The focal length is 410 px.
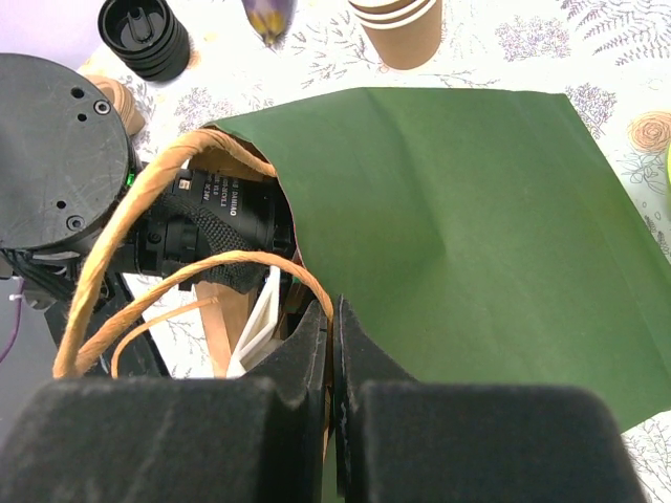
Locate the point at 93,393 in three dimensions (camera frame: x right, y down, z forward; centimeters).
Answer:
(-2.0, 1.1, 3.4)

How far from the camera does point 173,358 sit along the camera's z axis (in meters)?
0.468

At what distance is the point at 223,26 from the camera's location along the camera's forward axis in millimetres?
536

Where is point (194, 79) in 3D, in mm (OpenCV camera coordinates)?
(-186, -232, 537)

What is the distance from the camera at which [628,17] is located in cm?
37.0

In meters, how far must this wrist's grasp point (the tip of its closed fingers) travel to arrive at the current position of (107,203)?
0.080

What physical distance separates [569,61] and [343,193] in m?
0.339

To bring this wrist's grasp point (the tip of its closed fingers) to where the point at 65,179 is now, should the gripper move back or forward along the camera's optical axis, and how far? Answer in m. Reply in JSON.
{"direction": "back", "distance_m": 0.033}

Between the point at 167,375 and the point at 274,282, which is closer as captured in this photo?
the point at 274,282

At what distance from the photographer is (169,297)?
484 millimetres

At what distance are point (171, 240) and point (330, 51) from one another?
37.1cm

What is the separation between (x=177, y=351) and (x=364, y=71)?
37.8 centimetres

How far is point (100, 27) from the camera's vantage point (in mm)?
493

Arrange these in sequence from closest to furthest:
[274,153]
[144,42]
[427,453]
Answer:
[427,453], [274,153], [144,42]

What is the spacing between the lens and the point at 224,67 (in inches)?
20.58

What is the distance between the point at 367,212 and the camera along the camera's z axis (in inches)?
6.85

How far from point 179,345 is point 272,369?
42.6 centimetres

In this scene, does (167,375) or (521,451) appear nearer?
(521,451)

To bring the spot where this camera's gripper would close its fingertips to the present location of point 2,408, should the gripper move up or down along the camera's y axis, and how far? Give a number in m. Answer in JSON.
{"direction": "down", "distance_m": 0.186}

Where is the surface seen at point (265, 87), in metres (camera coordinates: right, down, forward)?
(-0.085, -0.203, 0.495)

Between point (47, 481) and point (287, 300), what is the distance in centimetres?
15.7

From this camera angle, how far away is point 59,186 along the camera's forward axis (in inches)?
4.56

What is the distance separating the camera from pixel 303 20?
0.493m

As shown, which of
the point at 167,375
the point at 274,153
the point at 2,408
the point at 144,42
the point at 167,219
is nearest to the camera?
the point at 274,153

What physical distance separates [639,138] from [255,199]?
0.341 meters

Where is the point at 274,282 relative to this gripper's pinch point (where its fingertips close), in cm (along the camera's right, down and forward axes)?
(-2.5, -0.8, 2.7)

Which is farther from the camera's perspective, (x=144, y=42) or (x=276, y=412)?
(x=144, y=42)
